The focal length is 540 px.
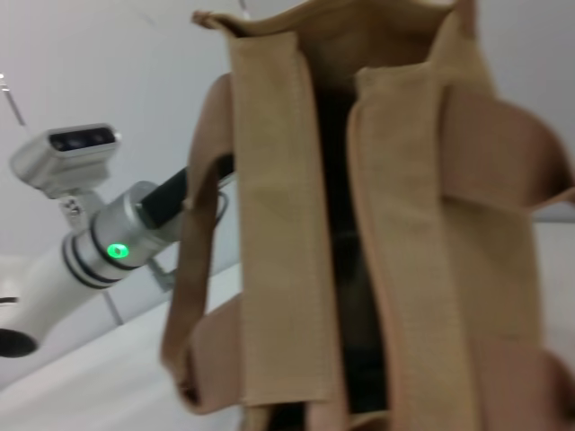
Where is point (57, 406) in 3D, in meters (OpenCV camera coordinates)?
(-0.298, 0.240, 0.694)

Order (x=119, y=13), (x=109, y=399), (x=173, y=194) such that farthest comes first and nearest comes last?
1. (x=119, y=13)
2. (x=109, y=399)
3. (x=173, y=194)

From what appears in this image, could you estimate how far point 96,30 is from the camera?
0.834 m

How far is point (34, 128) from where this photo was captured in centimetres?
79.9

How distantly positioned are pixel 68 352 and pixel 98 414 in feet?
0.827

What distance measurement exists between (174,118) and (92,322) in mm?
355

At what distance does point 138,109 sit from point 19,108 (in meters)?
0.171

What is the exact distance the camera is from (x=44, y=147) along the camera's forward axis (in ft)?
1.239

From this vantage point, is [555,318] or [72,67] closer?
[555,318]

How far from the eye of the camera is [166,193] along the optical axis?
14.50 inches

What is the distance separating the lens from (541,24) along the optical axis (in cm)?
56.0

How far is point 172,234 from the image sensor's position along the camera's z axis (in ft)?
1.252

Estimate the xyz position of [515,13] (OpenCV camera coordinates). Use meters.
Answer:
(0.234, -0.215, 0.578)

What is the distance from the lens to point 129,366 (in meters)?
0.710

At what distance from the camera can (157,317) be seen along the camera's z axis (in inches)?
33.47

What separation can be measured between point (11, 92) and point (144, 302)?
374 mm

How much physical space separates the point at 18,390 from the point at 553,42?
81.7cm

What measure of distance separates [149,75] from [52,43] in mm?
146

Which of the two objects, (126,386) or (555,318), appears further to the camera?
(126,386)

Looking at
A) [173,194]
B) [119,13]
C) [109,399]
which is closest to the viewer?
[173,194]

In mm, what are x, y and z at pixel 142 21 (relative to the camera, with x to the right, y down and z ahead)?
(-238, -309, 868)

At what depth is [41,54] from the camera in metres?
0.797

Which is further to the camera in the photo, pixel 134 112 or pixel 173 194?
pixel 134 112
